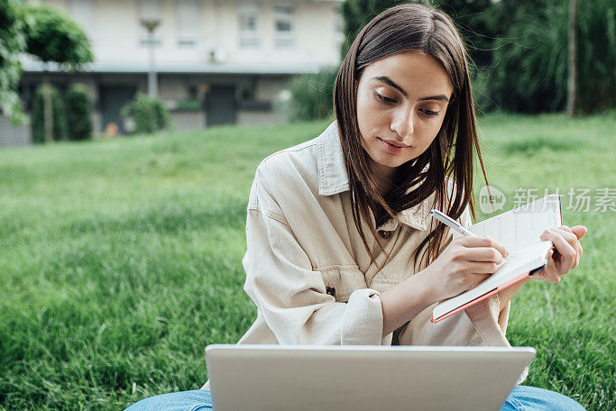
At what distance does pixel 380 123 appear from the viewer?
3.74 ft

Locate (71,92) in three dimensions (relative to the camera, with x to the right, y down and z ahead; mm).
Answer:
(-5231, -2508, 12774)

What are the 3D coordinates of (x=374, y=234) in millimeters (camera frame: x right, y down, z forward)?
(146, 64, 1253)

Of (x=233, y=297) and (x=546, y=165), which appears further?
(x=546, y=165)

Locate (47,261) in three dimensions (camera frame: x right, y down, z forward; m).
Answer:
(-1.23, 0.27, 2.74)

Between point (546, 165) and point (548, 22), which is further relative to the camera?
point (548, 22)

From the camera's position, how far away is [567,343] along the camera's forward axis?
1799 mm

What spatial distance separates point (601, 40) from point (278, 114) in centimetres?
522

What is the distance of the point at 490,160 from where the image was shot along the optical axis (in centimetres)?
449

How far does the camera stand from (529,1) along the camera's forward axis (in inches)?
298

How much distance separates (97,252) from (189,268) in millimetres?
581

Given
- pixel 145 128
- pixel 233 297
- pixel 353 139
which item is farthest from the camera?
pixel 145 128

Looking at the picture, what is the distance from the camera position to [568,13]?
20.2 ft

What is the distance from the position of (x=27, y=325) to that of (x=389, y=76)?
5.21 feet

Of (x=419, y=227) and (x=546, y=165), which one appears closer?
(x=419, y=227)

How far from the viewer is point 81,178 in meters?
5.29

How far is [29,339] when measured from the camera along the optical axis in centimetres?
190

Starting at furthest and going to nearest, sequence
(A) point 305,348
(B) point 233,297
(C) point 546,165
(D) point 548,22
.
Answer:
(D) point 548,22
(C) point 546,165
(B) point 233,297
(A) point 305,348

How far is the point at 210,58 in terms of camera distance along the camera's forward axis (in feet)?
53.6

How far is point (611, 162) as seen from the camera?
4.04m

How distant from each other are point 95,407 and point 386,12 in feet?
4.13

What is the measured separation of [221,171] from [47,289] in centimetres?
272

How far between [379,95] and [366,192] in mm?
211
